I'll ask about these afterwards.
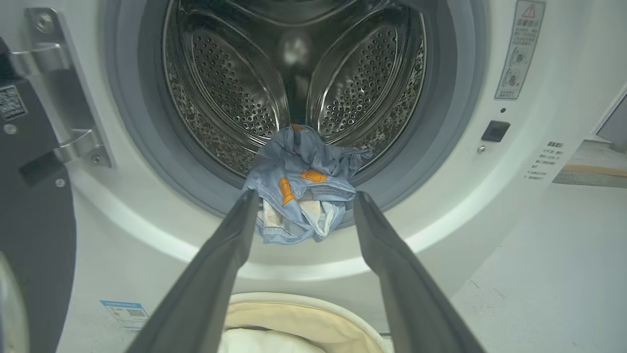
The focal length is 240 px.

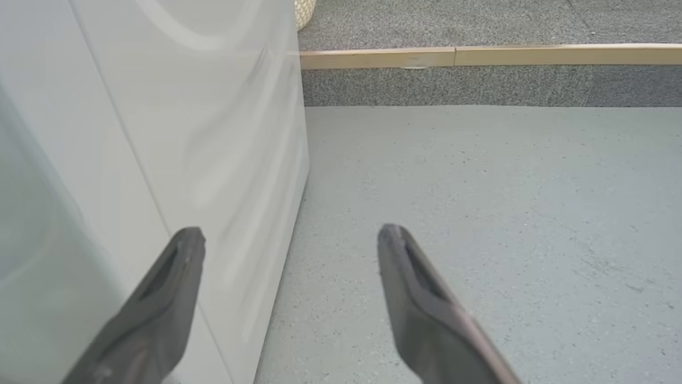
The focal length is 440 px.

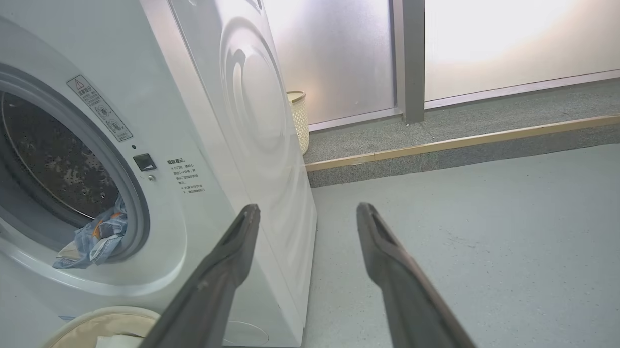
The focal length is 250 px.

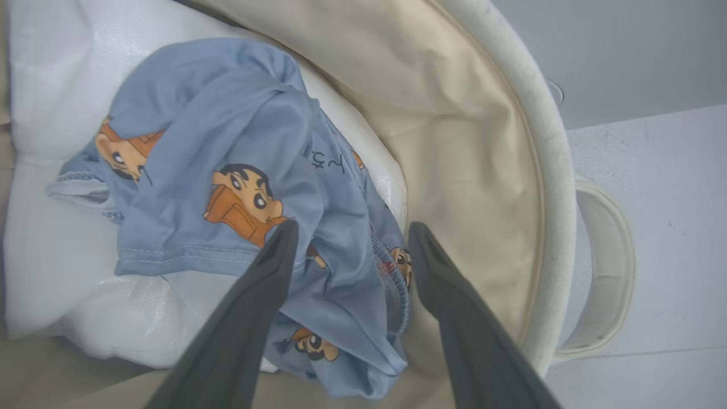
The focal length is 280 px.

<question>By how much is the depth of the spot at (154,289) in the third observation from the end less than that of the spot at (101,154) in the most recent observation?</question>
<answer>6.6 centimeters.</answer>
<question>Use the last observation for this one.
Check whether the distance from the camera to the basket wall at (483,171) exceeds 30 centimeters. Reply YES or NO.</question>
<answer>NO.</answer>
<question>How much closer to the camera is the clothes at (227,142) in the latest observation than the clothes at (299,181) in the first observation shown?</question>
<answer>18.9 centimeters.</answer>
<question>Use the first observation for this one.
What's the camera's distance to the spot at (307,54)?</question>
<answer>52.1 centimeters.</answer>
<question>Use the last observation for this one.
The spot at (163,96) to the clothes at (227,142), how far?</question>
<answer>4.7 centimeters.</answer>
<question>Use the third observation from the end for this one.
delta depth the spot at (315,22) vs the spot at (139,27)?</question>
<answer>73.0 centimeters.</answer>
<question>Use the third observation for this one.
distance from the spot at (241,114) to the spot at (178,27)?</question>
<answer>14.7 centimeters.</answer>
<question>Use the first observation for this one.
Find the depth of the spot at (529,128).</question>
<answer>23.9 centimeters.</answer>
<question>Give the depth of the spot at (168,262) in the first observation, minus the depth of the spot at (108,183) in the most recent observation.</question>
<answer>16.4 centimeters.</answer>
